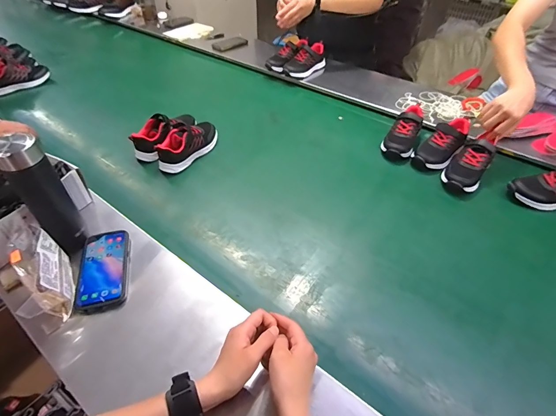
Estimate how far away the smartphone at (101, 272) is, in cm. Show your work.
Opposite edges: (107, 232), (99, 312)
Physical size parallel to the image plane: about 14.7 cm
Apparent size = sqrt((107 - 99)^2 + (312 - 232)^2) = 80 px
Focal length: about 320 px
Depth = focal length * physical size / apparent size = 320 * 14.7 / 80 = 58.8 cm
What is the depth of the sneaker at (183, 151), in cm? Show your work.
Opposite edges: (158, 166), (214, 126)
Physical size parallel to the image plane: about 18.0 cm
Apparent size = sqrt((214 - 158)^2 + (166 - 126)^2) = 69 px
Depth = focal length * physical size / apparent size = 320 * 18.0 / 69 = 83.5 cm
